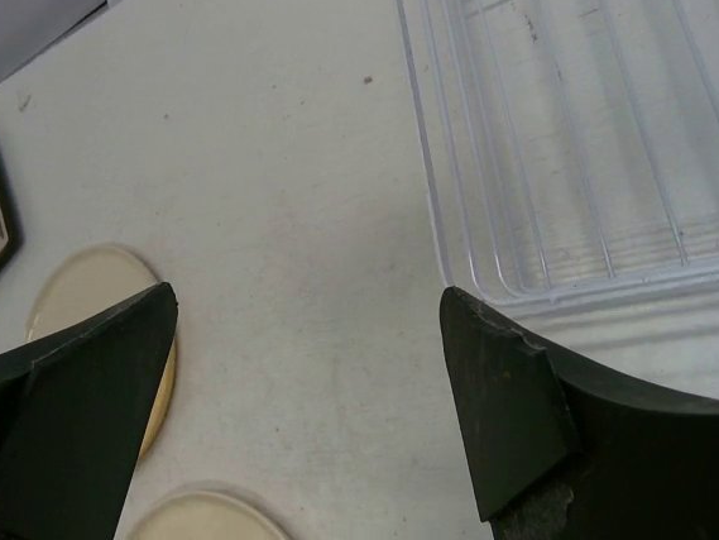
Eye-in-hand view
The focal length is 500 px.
1. The yellow plate at x=101, y=275: nearer than 18 centimeters to the end effector's fingertips?
No.
2. Left or right: which way must the jaws travel to line up with the dish rack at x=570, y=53?
Right.
3. Along the gripper's forward direction, how far do the fingertips have left to the dish rack?
19.1 centimeters.
